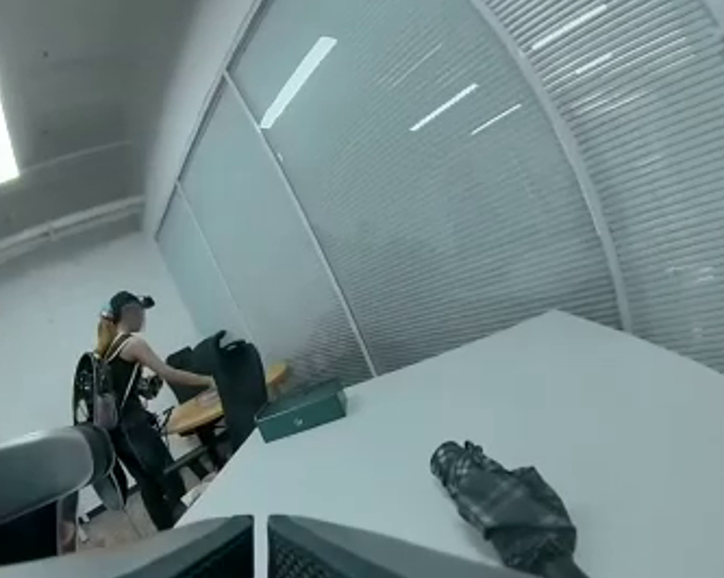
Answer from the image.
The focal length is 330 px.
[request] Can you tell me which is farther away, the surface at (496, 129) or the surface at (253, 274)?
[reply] the surface at (253, 274)
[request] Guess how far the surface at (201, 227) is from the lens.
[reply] ~219.2 centimeters
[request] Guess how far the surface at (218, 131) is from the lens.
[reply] ~172.1 centimeters
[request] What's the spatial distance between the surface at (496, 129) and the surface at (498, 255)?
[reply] ~37.9 centimeters
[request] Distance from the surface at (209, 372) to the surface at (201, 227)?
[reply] ~140.0 centimeters
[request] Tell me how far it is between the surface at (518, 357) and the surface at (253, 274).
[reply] ~162.9 centimeters
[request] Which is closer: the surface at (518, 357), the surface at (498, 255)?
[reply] the surface at (518, 357)
